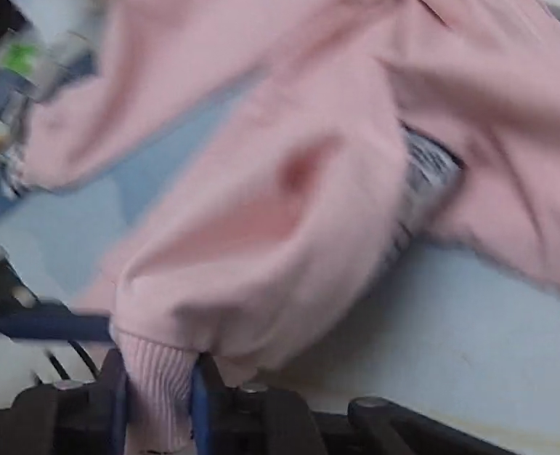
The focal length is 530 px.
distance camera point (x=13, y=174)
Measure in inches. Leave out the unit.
16.3
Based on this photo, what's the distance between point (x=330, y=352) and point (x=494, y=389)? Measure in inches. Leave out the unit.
3.3
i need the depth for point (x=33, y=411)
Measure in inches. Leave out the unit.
3.1
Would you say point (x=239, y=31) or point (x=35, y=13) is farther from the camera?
point (x=35, y=13)
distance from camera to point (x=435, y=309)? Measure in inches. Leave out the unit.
10.0
